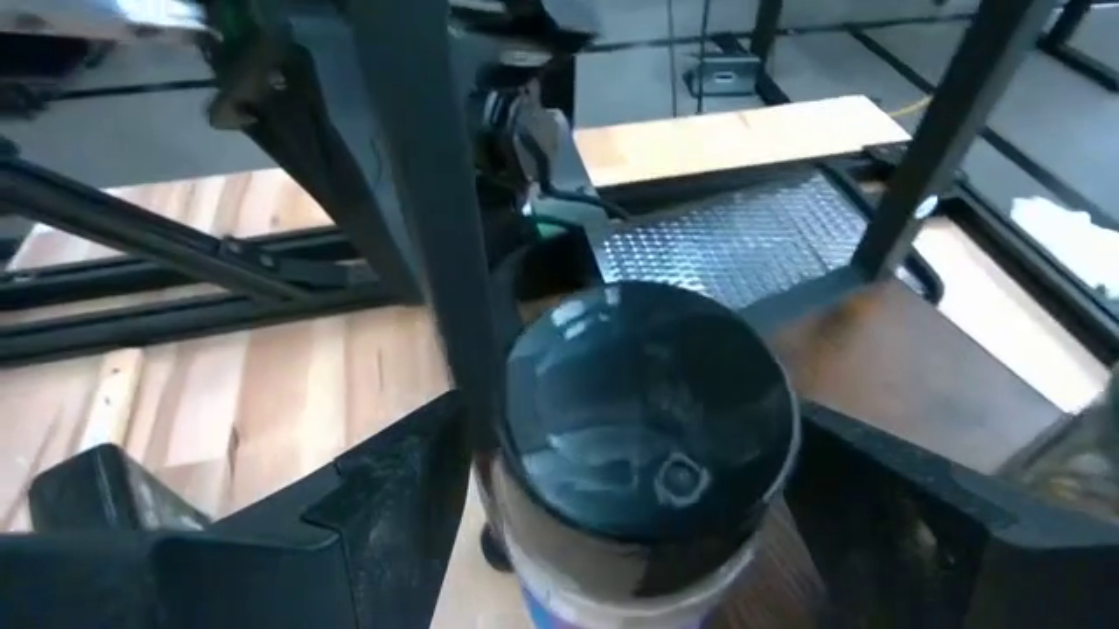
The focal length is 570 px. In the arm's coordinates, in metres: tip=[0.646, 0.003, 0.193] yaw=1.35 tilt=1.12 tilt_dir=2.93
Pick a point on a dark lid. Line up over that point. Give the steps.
Dark lid: at (577, 352)
Spot straight below the gripper: (624, 412)
Error right in the image ≈ -0.009 m
Error up in the image ≈ -0.004 m
Image right, in the arm's axes = (cos(yaw), sin(yaw)) = (cos(1.35), sin(1.35)) = (0.219, 0.976)
Image up, in the arm's axes = (-sin(yaw), cos(yaw)) = (-0.976, 0.219)
Move = error right × image right + error up × image up = -0.009 × (0.219, 0.976) + (-0.004) × (-0.976, 0.219) = (0.002, -0.010) m
New position = tip + move = (0.646, 0.003) + (0.002, -0.010) = (0.648, -0.007) m
Length of the move = √(0.002² + (-0.010)²) = 0.010 m
Lined up to begin with (within 0.02 m)? 0.010 < 0.02, so yes
